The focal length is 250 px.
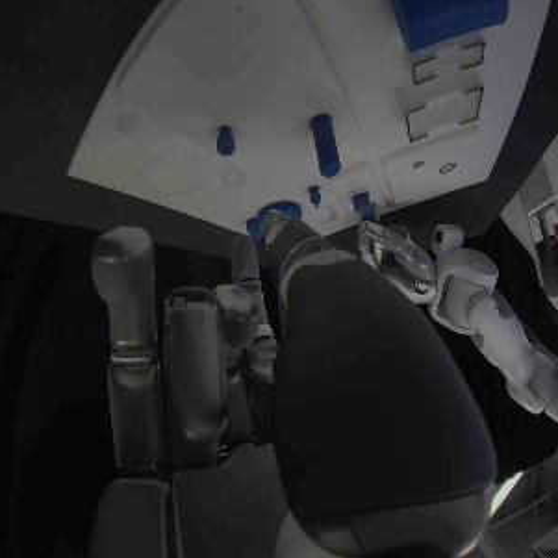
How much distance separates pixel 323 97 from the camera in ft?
0.51

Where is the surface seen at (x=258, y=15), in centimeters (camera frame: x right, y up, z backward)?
(-1.2, 10.5, -9.9)

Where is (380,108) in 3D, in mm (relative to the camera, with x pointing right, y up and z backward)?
(84, 117, -182)

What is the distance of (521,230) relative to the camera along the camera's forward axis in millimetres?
1130

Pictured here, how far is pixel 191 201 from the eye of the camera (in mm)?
273

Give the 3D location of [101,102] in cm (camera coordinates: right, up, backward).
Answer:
(-12.4, 9.7, -13.4)

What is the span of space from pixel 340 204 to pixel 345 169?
8.2 cm

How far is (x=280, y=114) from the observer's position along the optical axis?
0.16 meters

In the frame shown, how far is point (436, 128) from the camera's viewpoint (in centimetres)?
17.8

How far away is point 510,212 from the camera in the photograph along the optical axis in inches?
45.76

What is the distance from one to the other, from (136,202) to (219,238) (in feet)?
0.51

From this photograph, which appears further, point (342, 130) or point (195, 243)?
point (195, 243)

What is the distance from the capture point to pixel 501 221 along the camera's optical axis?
3.834 feet

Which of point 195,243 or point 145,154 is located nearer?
point 145,154

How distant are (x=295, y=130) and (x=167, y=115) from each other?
3.73 inches

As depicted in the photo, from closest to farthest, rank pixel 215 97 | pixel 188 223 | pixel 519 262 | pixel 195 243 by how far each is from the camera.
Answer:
pixel 215 97, pixel 188 223, pixel 195 243, pixel 519 262

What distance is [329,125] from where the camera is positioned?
0.17m

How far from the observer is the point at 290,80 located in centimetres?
13.9

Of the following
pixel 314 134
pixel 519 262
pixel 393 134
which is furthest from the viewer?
pixel 519 262

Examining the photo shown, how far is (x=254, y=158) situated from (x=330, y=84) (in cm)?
9.1

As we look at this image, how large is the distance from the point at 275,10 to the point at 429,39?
8.1cm

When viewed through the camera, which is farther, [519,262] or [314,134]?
[519,262]

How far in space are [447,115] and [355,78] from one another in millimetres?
86
